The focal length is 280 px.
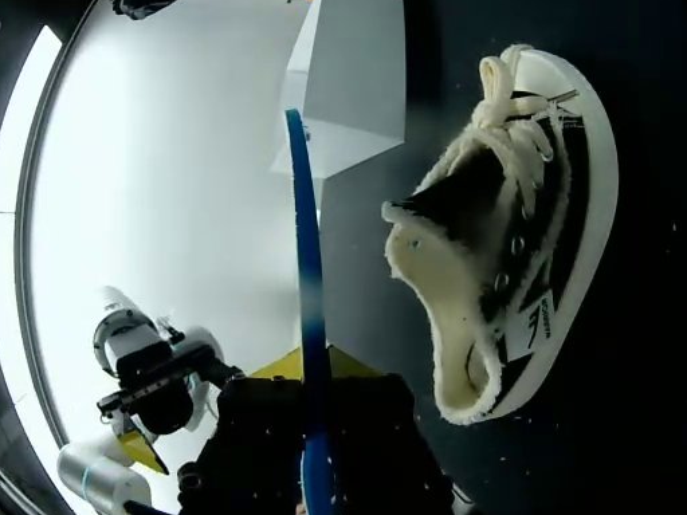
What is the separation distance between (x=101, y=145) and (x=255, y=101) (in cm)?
58.7

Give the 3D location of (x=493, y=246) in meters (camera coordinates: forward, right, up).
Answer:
(0.108, 0.064, 0.004)

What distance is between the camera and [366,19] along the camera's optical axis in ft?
1.02

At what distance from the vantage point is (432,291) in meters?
0.18

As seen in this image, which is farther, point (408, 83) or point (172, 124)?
point (172, 124)

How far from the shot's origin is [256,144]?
841 millimetres

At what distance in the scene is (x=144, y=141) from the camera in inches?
28.12

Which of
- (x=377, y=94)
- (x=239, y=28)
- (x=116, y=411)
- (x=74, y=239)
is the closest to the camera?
(x=116, y=411)

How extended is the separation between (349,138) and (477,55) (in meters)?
0.21

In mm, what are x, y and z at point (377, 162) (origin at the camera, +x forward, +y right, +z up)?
(427, 56, 148)

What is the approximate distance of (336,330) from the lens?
552 millimetres

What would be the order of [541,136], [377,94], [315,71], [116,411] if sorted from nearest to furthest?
1. [541,136]
2. [116,411]
3. [315,71]
4. [377,94]

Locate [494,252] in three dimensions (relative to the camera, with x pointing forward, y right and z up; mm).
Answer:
(108, 64, 1)

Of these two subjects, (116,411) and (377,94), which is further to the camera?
(377,94)

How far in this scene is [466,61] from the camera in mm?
228

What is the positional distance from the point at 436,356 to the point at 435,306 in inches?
1.68

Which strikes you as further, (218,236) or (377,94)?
(218,236)

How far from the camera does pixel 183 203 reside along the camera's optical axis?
2.601 ft

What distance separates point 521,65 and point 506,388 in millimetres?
196

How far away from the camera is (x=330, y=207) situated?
0.64 m

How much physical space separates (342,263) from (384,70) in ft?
1.16

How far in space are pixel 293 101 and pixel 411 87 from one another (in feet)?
1.20

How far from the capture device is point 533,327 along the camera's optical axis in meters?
0.12
